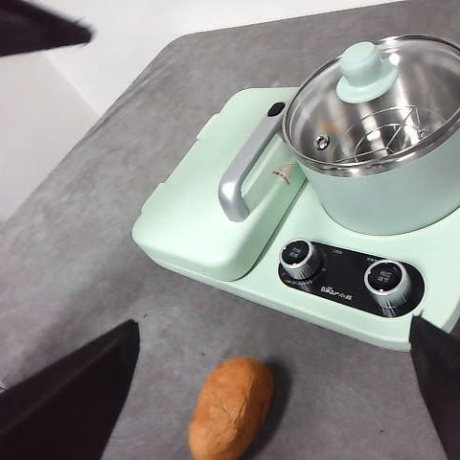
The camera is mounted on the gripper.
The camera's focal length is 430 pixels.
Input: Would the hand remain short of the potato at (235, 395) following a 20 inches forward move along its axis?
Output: No
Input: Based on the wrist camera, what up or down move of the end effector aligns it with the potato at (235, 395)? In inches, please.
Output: Down: 7.4 inches
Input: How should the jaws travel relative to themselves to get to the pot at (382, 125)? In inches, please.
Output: Right: 3.5 inches / up: 0.9 inches / forward: 10.2 inches
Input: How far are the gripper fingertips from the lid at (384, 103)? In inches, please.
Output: 10.8 inches
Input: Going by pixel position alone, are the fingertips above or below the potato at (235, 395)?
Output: Above
